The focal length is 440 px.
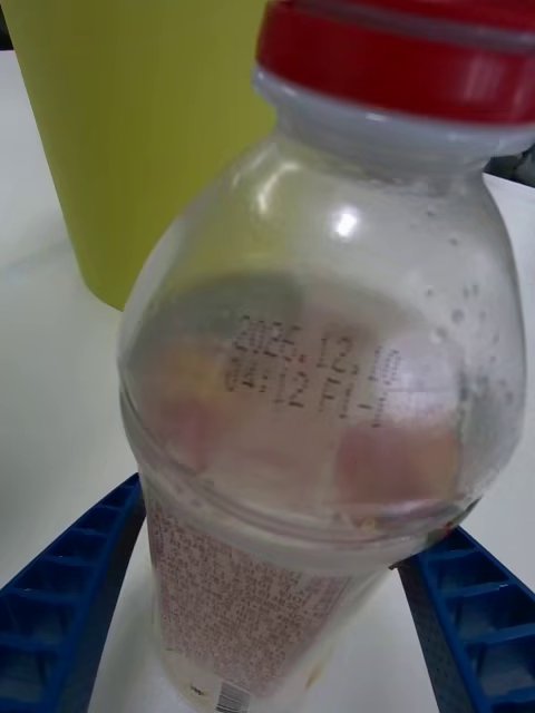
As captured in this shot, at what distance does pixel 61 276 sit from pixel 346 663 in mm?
302

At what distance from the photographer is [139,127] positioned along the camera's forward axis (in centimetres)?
21.0

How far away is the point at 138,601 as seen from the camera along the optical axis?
0.572 ft

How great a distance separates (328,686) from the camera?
0.161 meters

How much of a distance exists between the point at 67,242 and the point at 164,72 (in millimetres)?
211

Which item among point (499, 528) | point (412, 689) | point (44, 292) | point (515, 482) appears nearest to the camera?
point (412, 689)

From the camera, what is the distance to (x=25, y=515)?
0.194 m

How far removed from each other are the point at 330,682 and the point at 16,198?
446 mm

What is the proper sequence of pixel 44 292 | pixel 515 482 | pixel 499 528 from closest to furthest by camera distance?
pixel 499 528 < pixel 515 482 < pixel 44 292

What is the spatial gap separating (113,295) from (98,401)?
86 mm

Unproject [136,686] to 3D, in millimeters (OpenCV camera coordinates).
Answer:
(-46, 117, 154)

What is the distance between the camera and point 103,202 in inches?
9.80

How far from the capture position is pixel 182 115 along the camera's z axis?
0.205 meters

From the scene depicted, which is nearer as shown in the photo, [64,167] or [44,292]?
[64,167]

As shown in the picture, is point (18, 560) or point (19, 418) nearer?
point (18, 560)

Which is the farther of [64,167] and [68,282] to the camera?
[68,282]

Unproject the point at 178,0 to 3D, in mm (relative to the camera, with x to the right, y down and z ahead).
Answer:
(-35, -143, 173)

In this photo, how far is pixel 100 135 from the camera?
0.720ft

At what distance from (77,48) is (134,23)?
3.3 centimetres

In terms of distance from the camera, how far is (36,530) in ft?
0.622

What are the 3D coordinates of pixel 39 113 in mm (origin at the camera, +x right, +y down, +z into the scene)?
(-123, -134, 236)

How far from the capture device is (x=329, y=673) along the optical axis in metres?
0.164

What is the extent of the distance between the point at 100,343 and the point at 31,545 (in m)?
0.130
